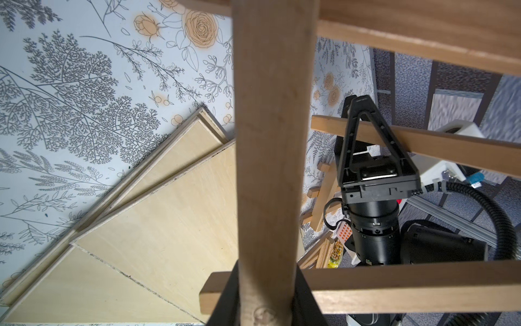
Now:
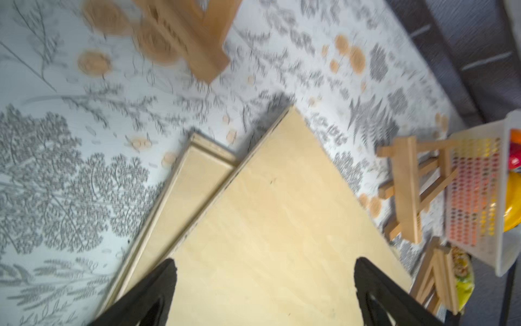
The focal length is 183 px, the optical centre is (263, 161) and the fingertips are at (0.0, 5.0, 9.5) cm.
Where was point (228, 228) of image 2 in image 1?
[204, 183]
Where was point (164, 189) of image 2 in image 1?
[168, 140]
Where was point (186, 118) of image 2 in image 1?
[200, 94]
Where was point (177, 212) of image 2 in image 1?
[173, 161]
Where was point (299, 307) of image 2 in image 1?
[229, 246]
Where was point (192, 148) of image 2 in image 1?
[198, 119]
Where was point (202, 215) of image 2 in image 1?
[191, 169]
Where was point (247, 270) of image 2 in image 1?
[207, 213]
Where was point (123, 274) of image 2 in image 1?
[120, 188]
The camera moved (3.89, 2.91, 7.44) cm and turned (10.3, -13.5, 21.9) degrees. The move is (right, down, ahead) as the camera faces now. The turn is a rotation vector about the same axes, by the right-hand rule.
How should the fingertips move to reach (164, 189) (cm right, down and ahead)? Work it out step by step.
Match in image 1: (168, 140)
Lens distortion: small
Corrected for the turn = (168, 140) rotated by (-10.3, 13.5, -21.9) degrees = (221, 199)
Disparity in x = 221 - 164 = 57 px
Pixels from centre = 221 - 263 = -42 px
Depth = (focal length × move right - pixels from centre × move ahead) / disparity = (183 × 3.89 - (-42) × 7.44) / 57 = (711.87 - (-312.48)) / 57 = 1024.35 / 57 = 18.0 cm
Right of the camera ≈ -9.7 cm
Down from the camera ≈ 2.5 cm
From the fingertips = (right, down, depth) - fingertips = (-9.7, 2.5, 18.0) - (0.0, 5.0, 9.5) = (-9.7, -2.5, 8.5) cm
Would closing now pinch that exact spot? no
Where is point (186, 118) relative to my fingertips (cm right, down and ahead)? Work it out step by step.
Match in image 1: (200, 94)
Lens distortion: small
Corrected for the turn = (200, 94) rotated by (-10.3, 13.5, -21.9) degrees = (234, 149)
Disparity in x = 234 - 186 = 48 px
Pixels from centre = 234 - 263 = -29 px
Depth = (focal length × move right - pixels from centre × move ahead) / disparity = (183 × 3.89 - (-29) × 7.44) / 48 = (711.87 - (-215.76)) / 48 = 927.63 / 48 = 19.3 cm
Right of the camera ≈ -8.1 cm
Down from the camera ≈ -4.3 cm
From the fingertips = (right, down, depth) - fingertips = (-8.1, -4.3, 19.3) - (0.0, 5.0, 9.5) = (-8.1, -9.3, 9.8) cm
Would closing now pinch that exact spot? no
